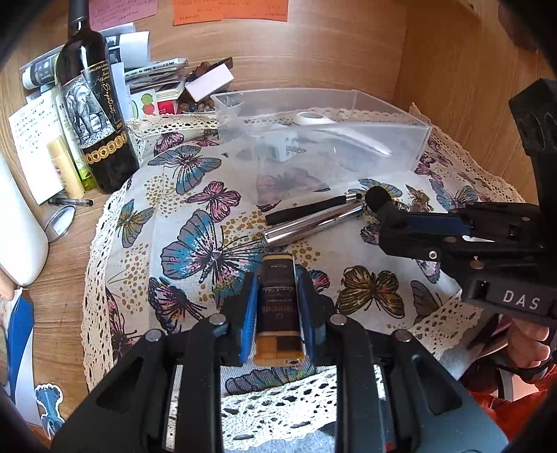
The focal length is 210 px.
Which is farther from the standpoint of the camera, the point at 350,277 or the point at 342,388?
the point at 350,277

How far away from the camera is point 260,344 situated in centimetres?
8.8

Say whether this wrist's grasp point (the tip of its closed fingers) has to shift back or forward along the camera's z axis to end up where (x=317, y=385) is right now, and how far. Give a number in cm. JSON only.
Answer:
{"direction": "back", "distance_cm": 3.7}

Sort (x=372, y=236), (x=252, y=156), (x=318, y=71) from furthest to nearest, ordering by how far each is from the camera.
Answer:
(x=318, y=71), (x=372, y=236), (x=252, y=156)

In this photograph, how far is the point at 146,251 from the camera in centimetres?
14.3

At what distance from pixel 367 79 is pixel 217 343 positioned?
0.557m

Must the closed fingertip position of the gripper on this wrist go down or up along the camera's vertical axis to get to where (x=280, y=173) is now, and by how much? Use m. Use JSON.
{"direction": "up", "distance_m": 0.077}

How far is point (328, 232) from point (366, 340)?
11.8cm

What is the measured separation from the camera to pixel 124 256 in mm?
139

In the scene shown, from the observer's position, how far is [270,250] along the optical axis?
159mm

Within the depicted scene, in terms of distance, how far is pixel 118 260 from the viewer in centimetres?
13.6

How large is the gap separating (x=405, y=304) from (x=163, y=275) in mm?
175

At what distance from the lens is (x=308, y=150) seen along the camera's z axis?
0.543 feet

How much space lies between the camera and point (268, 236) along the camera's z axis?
156mm

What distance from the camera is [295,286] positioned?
0.374 feet

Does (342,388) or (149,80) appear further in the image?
(149,80)

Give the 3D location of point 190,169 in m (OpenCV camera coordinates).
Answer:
(-0.100, -0.062, 0.220)

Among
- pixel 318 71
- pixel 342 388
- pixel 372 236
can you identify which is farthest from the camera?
pixel 318 71

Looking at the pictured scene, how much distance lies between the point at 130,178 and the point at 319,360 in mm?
263

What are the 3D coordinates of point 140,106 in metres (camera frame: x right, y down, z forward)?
(-0.190, -0.162, 0.214)

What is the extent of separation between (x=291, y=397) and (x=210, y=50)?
1.505ft

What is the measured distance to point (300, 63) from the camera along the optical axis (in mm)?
338

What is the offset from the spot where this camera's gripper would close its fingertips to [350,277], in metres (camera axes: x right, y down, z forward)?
(0.052, 0.003, 0.015)

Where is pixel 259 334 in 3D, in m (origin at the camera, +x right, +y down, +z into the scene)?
(-0.009, 0.052, 0.091)

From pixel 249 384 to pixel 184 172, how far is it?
21.2 centimetres

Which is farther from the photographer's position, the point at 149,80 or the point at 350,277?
the point at 149,80

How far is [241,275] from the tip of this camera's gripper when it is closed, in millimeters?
29
